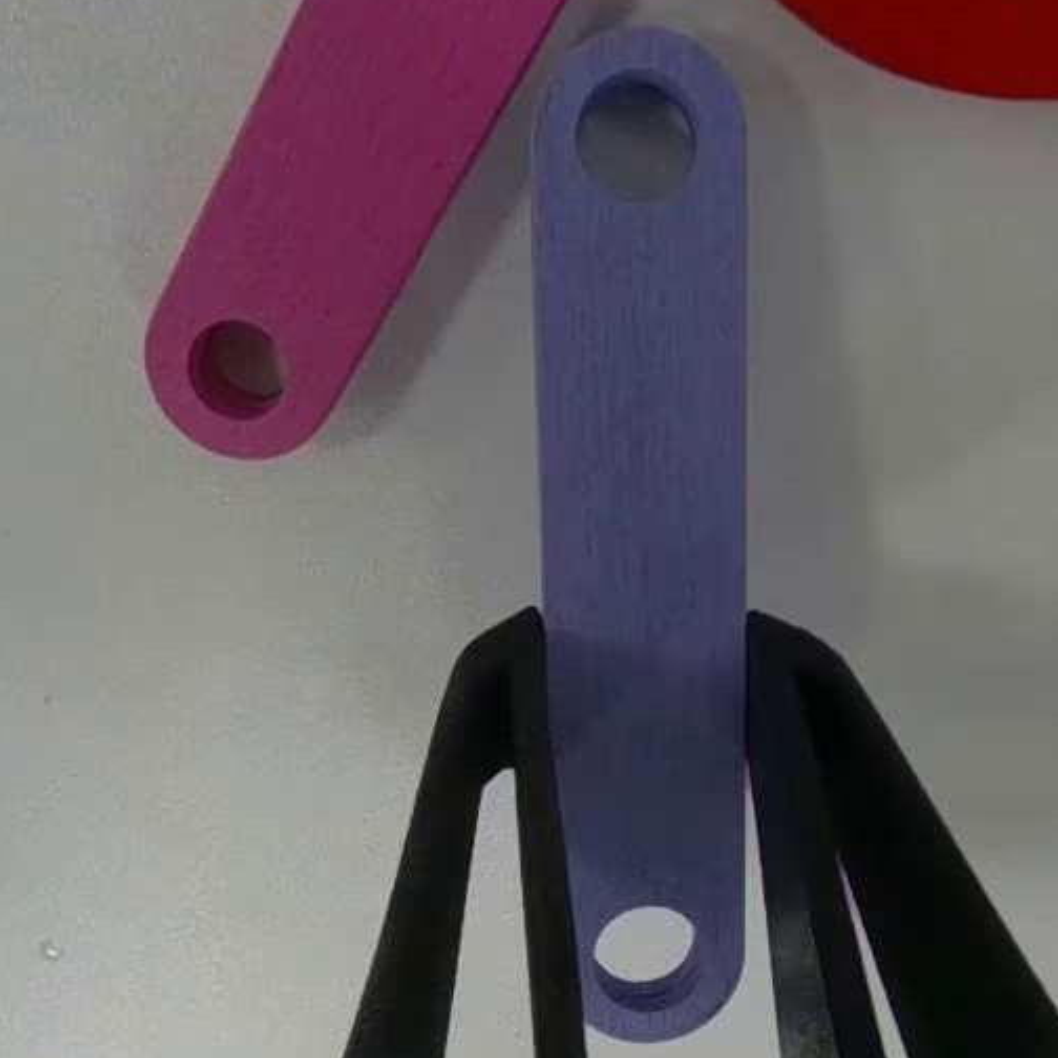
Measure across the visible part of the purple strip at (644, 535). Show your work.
Actual size ≈ 1.7 cm
Opposite edges: (542, 535), (746, 535)
Apparent size = 746 - 542 = 204 px
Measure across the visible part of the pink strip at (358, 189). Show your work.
Actual size ≈ 1.8 cm
Opposite edges: (245, 126), (431, 231)
Apparent size = sqrt((431 - 245)^2 + (231 - 126)^2) = 214 px
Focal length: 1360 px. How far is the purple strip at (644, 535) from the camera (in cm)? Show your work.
Distance = focal length * actual size / apparent size = 1360 * 1.7 / 204 = 11.3 cm
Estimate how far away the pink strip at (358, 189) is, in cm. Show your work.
Distance = focal length * actual size / apparent size = 1360 * 1.8 / 214 = 11.4 cm
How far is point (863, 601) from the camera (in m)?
0.14
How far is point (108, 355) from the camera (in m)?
0.13
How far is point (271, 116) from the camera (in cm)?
11.4
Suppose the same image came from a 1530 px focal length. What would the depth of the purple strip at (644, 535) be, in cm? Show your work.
Distance = focal length * actual size / apparent size = 1530 * 1.7 / 204 = 12.8 cm
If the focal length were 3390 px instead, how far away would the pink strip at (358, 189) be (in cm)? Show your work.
Distance = focal length * actual size / apparent size = 3390 * 1.8 / 214 = 28.5 cm
